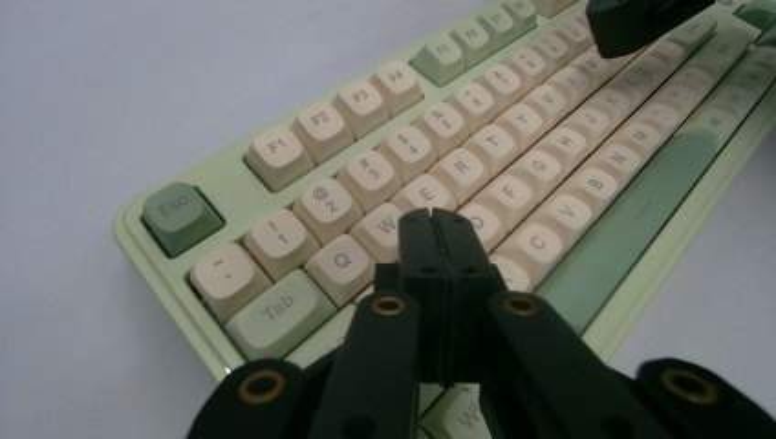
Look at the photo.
required jaw opening for the green Esc key	1.8 centimetres
greater camera distance (the keyboard, the green Esc key)	The keyboard
